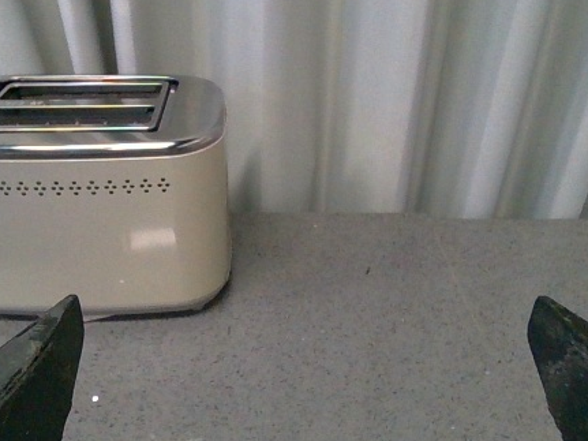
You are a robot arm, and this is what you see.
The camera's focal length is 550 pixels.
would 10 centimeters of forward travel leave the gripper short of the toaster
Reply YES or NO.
YES
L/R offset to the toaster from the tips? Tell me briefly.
13.8 centimeters to the left, more or less.
